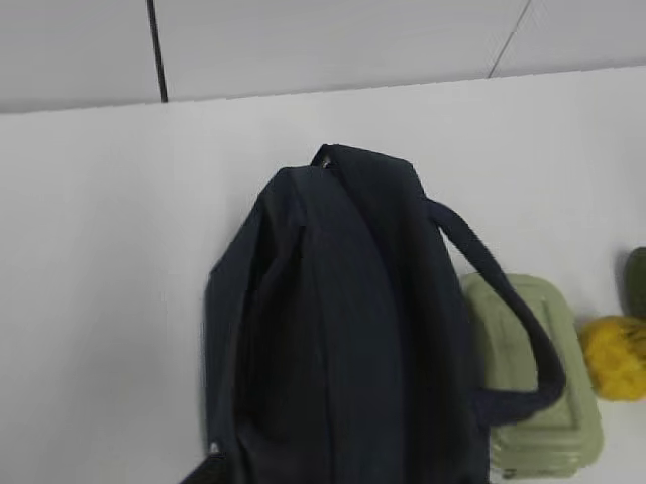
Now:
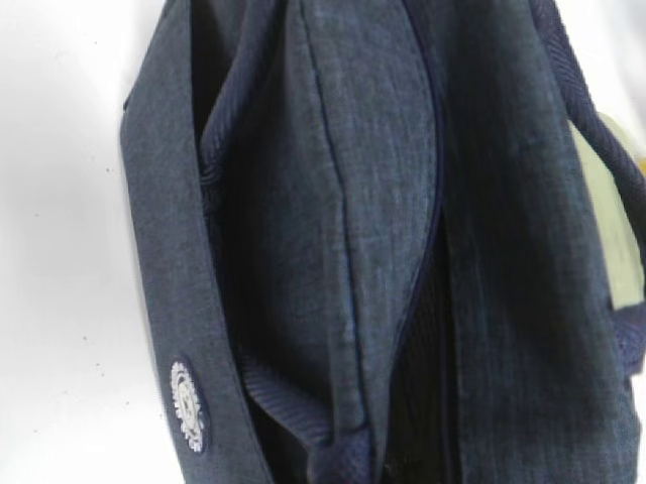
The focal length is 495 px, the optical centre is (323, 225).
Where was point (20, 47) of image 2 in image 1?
[173, 189]
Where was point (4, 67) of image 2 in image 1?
[161, 199]
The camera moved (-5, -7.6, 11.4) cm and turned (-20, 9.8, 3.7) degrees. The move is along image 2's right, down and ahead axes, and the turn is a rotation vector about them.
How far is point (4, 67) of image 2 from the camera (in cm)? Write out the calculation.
In image 1: (161, 199)
Lens distortion: small
Corrected for the turn = (161, 199) rotated by (20, -9.8, -3.7) degrees = (33, 21)
Parallax in y = 21 - 67 = -46 px
Pixels from centre = 21 - 225 = -204 px
Depth = (focal length * move down - pixels from centre * move ahead) / parallax = (495 * (-7.6) - (-204) * 11.4) / (-46) = (-3762 - (-2325.6)) / (-46) = -1436.4 / (-46) = 31.2 cm
